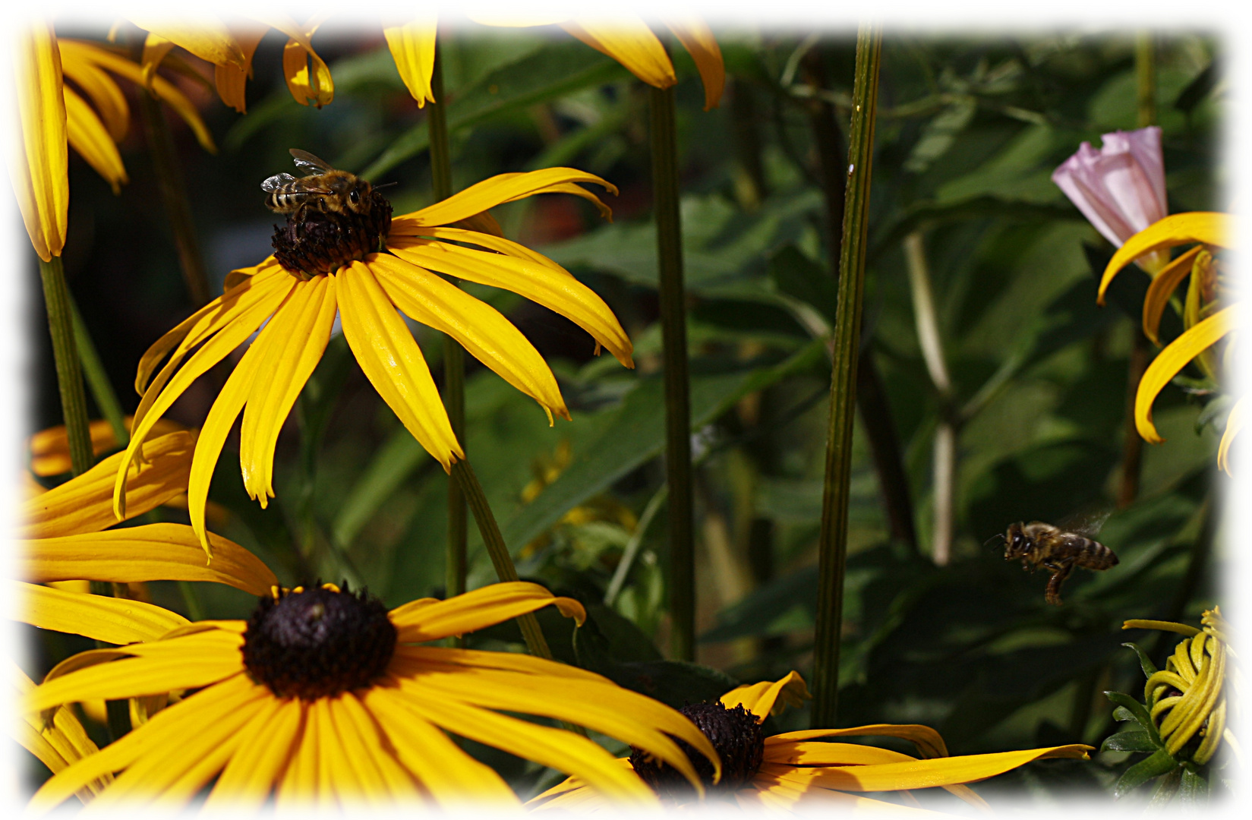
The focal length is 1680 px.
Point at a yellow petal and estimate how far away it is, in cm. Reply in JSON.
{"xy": [143, 559], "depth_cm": 21.6}
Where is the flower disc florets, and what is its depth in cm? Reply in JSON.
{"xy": [317, 641], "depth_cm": 19.2}
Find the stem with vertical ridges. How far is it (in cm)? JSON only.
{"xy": [843, 385], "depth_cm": 22.3}
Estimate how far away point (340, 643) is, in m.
0.193
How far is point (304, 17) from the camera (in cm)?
23.5
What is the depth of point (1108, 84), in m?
0.367
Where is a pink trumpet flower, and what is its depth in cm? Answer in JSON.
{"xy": [1120, 187], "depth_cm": 27.1}
